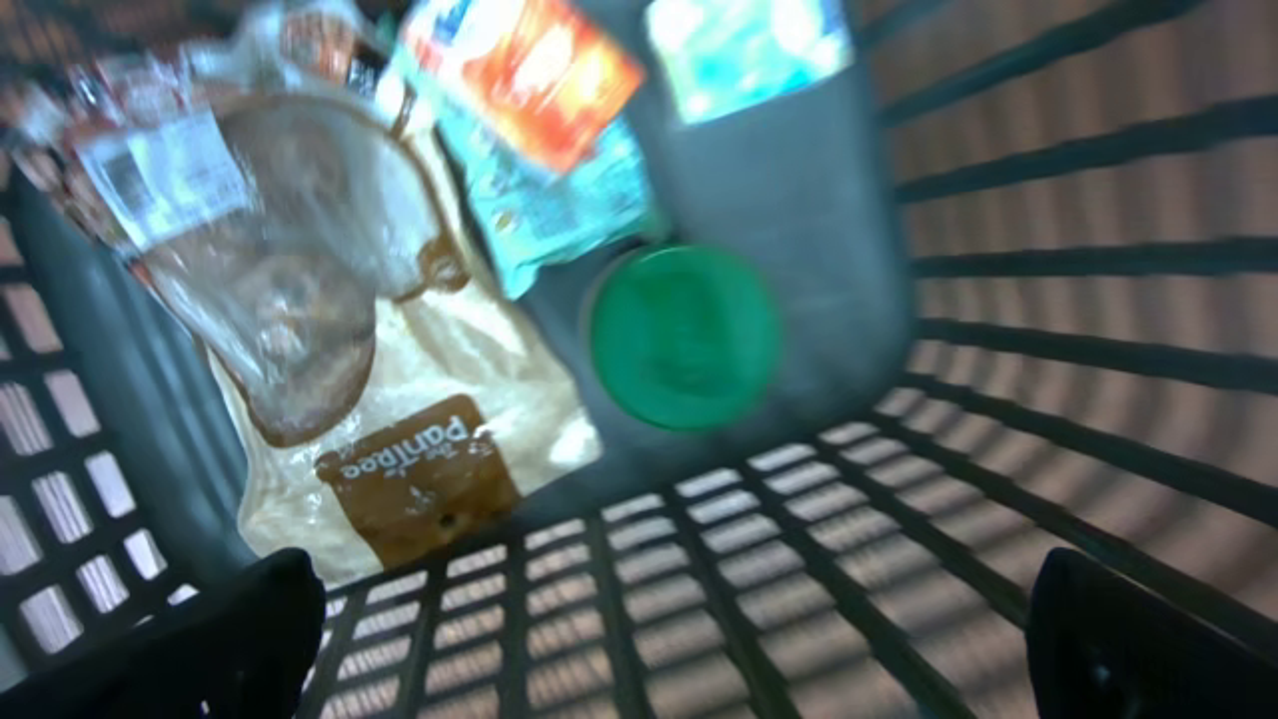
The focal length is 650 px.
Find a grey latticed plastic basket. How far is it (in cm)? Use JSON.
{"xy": [995, 206], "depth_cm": 25.0}
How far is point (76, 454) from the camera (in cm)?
25.1
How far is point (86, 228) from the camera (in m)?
0.247
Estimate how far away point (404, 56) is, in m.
0.235
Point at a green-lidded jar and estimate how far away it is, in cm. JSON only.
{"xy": [681, 320], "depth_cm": 23.3}
